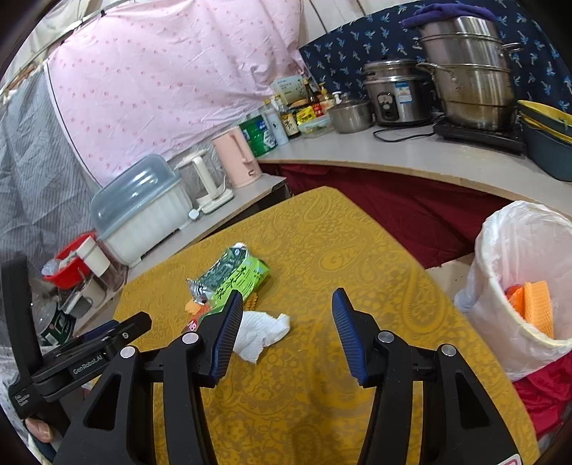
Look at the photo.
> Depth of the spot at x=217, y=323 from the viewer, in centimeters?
8.8 cm
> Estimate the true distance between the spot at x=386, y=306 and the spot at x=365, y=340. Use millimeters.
182 mm
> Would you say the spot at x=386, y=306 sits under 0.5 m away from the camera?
Yep
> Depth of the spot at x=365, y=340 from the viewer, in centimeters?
7.6 cm
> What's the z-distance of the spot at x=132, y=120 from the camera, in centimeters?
65.8 cm
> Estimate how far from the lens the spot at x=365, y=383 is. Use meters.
0.062 m
